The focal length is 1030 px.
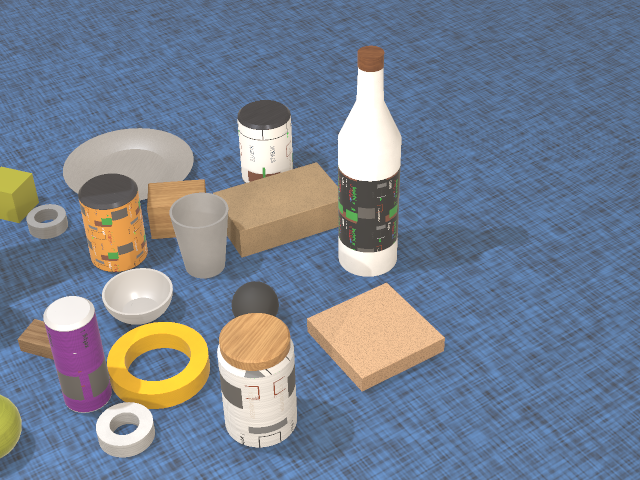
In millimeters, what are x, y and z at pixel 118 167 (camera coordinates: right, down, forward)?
(-295, -106, 1503)

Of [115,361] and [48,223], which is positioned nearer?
[115,361]

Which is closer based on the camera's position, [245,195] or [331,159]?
[245,195]

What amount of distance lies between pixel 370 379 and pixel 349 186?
236 mm

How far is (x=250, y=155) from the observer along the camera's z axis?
1422mm

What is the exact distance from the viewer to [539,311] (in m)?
1.256

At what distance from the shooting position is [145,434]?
3.581 feet

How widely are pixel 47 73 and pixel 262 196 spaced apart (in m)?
0.567

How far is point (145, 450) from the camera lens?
109.9cm

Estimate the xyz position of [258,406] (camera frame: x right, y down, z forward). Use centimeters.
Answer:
(-6.3, 17.1, 105.1)

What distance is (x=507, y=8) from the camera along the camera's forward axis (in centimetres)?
188.4

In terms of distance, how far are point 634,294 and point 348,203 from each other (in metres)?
0.375

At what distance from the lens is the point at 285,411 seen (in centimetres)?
107.5

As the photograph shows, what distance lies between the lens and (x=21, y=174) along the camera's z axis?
1413mm

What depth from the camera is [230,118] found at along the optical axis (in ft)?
5.279

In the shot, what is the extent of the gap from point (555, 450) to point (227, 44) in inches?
39.16

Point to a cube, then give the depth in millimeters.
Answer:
[16,194], 1390 millimeters

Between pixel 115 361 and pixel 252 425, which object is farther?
pixel 115 361
